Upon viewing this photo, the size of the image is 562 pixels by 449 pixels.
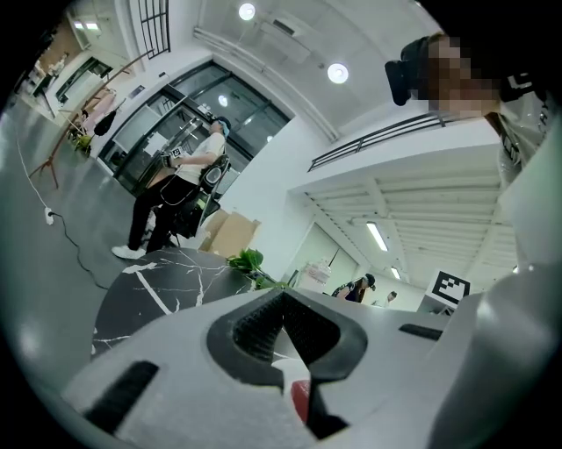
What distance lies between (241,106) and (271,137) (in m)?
1.35

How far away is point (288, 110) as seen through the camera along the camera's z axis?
11.276 ft

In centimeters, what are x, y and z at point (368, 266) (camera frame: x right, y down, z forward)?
(401.1, 196.0, 540.6)

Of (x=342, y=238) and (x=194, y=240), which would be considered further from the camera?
(x=342, y=238)

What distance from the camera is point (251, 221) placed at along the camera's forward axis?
3.09 meters

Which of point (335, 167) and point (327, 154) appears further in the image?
point (327, 154)

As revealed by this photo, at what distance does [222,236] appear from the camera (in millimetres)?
2624

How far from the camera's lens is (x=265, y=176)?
10.436 ft

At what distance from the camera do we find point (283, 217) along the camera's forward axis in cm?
346.3

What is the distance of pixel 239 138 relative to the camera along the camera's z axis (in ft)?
10.06

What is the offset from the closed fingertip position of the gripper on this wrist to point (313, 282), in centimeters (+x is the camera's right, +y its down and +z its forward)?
(9.0, 13.2, 28.4)

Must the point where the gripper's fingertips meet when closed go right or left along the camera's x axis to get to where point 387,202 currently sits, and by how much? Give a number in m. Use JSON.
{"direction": "right", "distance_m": 1.987}

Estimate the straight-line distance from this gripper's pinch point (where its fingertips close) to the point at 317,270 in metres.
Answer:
0.33

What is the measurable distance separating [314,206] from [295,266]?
189.6cm

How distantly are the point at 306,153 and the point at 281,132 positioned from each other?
0.95 metres

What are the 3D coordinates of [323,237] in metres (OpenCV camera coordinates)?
(1.405, 0.443, 4.376)

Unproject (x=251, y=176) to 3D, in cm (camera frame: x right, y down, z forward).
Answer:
(-72.9, -114.0, 303.2)

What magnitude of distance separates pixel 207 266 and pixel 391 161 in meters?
1.98

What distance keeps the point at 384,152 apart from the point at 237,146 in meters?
3.26

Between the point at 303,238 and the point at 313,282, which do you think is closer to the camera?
the point at 313,282

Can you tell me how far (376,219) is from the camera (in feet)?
8.60

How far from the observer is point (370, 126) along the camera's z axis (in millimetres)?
2643

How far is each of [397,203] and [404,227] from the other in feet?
2.51

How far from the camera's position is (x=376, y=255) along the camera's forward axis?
431.5 cm

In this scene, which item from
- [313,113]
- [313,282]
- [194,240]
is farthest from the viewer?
[313,113]

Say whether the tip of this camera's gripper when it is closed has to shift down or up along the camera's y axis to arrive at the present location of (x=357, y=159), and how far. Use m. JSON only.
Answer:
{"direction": "up", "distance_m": 1.070}

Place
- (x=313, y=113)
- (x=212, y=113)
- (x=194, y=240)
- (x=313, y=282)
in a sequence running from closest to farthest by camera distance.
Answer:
(x=313, y=282) → (x=194, y=240) → (x=212, y=113) → (x=313, y=113)
